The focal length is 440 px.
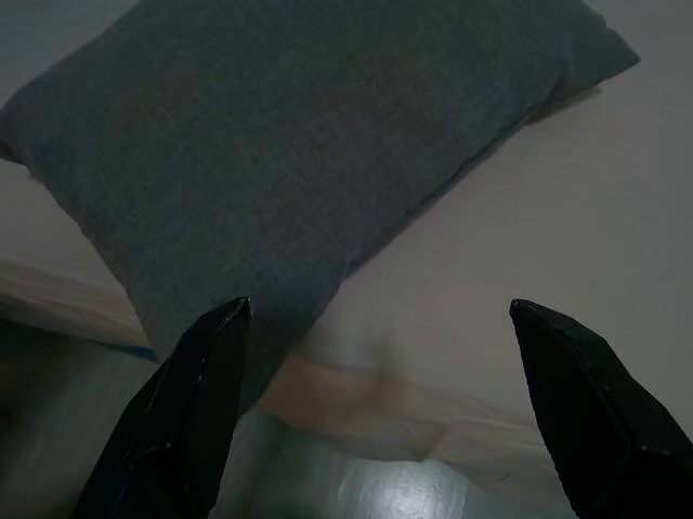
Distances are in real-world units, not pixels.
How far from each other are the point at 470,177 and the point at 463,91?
0.083 meters

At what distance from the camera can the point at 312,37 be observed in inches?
10.06

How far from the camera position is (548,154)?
350 mm

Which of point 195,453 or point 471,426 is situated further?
point 471,426

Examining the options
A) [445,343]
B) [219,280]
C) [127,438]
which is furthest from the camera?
[445,343]

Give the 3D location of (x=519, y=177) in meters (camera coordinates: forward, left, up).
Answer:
(0.341, -0.134, 0.060)

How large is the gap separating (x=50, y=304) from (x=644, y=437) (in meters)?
0.416

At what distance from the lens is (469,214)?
0.327 metres

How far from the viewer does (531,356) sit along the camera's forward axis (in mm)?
102

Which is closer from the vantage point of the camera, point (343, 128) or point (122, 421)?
point (122, 421)

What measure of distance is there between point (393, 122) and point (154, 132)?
134 millimetres

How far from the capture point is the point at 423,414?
0.293 meters

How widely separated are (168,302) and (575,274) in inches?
10.57

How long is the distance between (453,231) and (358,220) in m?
0.102

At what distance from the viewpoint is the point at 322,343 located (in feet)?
0.970

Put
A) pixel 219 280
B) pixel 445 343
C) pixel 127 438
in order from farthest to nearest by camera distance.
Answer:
pixel 445 343 > pixel 219 280 > pixel 127 438

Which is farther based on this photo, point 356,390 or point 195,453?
point 356,390

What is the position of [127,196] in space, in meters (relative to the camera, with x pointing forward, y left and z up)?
(0.232, 0.117, 0.031)

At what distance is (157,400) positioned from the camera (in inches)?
2.87

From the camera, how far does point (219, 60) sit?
251 mm

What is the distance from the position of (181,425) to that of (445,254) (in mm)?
267

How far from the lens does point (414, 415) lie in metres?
0.296

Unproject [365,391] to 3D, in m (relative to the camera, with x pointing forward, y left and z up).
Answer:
(0.297, -0.013, -0.093)
